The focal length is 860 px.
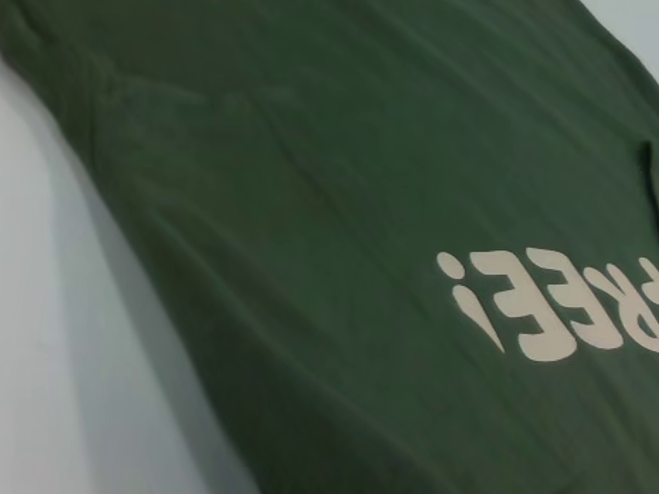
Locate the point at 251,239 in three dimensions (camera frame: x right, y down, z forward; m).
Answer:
(-0.026, -0.002, 0.283)

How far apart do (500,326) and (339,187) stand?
0.083 m

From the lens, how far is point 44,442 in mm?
203

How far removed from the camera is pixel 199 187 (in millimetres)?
284

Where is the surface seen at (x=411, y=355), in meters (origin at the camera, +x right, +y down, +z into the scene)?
(0.028, 0.037, 0.292)

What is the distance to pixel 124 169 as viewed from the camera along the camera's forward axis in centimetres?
26.6

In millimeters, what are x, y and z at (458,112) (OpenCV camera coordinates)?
(64, -67, 437)

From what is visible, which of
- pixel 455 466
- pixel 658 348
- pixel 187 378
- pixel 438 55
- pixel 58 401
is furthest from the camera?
pixel 438 55

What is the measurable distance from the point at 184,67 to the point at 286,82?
5.1 centimetres

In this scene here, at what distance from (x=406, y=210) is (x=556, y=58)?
0.263m

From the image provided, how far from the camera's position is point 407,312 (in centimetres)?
30.7

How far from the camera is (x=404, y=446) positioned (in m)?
0.261

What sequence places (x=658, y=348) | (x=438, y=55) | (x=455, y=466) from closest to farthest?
1. (x=455, y=466)
2. (x=658, y=348)
3. (x=438, y=55)

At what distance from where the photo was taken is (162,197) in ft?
0.881

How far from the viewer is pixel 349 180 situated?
0.342m

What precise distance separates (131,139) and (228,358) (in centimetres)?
8.4

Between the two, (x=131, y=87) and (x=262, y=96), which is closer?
(x=131, y=87)

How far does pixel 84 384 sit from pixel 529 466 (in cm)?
15.3

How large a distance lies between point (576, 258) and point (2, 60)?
26.3 cm

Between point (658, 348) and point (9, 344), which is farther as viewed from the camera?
point (658, 348)

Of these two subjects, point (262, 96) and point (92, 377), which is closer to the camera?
point (92, 377)

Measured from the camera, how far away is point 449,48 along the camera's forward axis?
479 millimetres

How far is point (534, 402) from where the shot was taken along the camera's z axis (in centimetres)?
31.5
